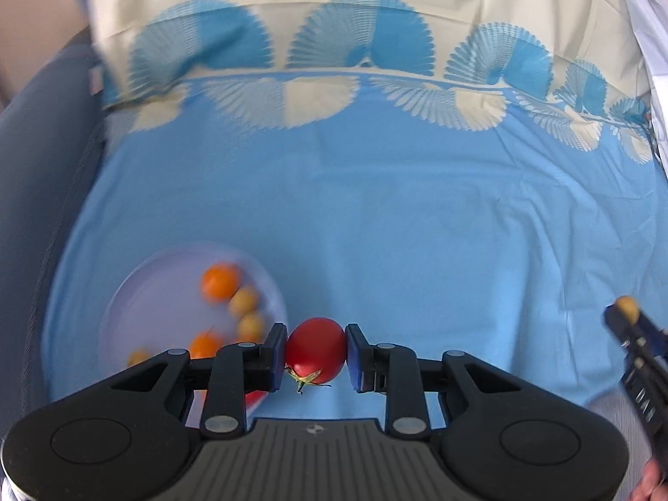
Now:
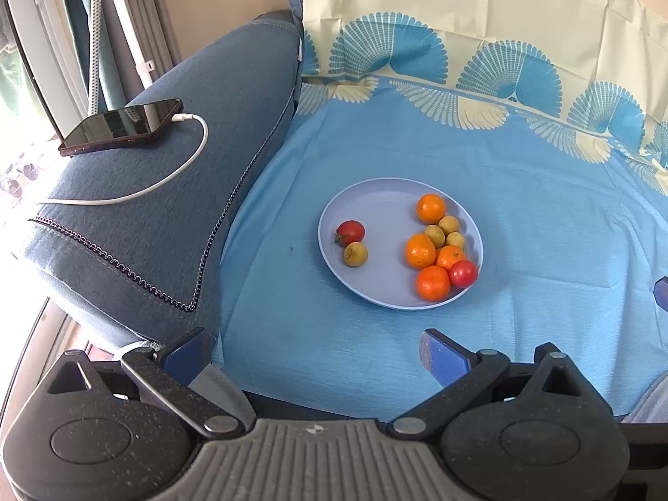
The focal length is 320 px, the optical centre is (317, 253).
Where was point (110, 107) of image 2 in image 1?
out of view
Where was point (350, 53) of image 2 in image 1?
[151, 64]
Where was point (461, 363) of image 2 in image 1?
on the gripper
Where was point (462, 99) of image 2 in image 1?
[293, 84]
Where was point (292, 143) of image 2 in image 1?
[84, 215]
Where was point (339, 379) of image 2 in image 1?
hidden
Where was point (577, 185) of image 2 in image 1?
[454, 173]
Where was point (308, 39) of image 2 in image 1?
[104, 62]
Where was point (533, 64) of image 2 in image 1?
[389, 16]
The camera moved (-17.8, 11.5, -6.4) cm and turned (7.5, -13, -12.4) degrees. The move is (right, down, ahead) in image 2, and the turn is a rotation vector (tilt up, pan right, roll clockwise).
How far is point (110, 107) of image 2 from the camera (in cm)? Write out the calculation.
Match in image 1: out of view, so can't triangulate
Estimated depth ≈ 64.7 cm
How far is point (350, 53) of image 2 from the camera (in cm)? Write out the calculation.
Match in image 1: (151, 64)
Lens distortion: too large to triangulate
Estimated depth ≈ 57.0 cm
